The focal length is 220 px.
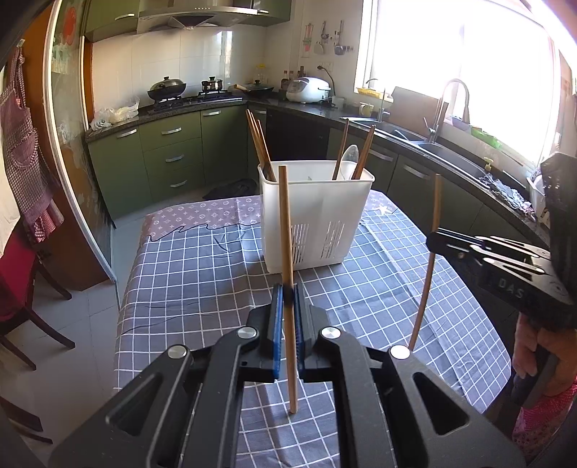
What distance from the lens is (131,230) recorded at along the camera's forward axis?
1423mm

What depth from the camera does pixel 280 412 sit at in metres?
0.19

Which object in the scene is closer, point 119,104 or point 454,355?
point 454,355

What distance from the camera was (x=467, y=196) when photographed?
1.948ft

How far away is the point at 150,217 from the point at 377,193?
1.900 feet

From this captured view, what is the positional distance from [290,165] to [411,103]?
1301 mm

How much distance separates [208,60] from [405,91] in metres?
1.71

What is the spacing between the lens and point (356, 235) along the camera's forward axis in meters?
0.42

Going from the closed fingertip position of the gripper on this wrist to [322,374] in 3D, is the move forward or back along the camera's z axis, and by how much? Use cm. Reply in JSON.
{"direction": "back", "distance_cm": 6.2}

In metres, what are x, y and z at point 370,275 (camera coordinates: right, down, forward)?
(0.140, 0.066, 0.346)

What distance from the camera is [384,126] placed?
1.12 meters

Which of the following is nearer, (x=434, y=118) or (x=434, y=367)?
(x=434, y=367)

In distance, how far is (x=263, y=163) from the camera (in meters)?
0.27

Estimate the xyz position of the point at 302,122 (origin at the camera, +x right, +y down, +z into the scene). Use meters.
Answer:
(0.092, -0.659, 1.168)

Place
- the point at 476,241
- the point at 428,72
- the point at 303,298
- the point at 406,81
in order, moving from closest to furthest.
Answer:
the point at 303,298, the point at 476,241, the point at 428,72, the point at 406,81

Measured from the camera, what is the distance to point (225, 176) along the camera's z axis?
1853 millimetres

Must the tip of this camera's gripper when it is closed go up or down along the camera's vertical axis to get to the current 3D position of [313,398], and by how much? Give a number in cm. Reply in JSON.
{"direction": "down", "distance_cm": 14.9}

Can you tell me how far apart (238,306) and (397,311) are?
0.23 meters

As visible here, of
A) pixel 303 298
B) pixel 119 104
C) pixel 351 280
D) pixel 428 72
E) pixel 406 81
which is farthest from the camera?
pixel 119 104

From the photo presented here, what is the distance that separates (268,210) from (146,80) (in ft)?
6.67

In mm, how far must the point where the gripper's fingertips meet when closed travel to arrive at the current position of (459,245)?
145

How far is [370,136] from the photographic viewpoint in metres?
0.27

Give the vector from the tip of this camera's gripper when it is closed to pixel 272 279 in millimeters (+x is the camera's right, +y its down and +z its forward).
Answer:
(-20, 31, 202)

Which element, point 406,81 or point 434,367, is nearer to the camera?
point 434,367

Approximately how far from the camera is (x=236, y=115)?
1547 millimetres

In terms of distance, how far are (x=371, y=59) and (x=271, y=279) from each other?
5.800 ft

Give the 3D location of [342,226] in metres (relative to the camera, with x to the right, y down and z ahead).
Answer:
(0.077, -0.013, 0.302)
